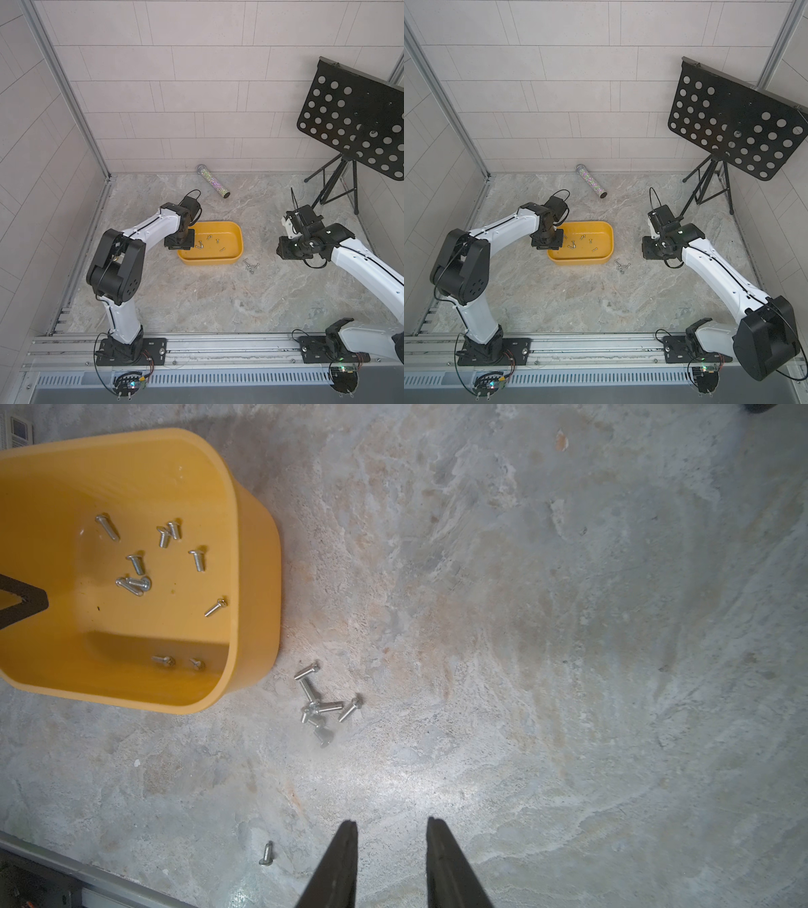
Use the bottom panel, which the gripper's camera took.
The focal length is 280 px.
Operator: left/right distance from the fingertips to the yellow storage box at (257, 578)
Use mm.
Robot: Probably 95 mm to the left.
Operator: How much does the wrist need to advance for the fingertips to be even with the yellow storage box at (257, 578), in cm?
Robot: 13.8 cm ahead.
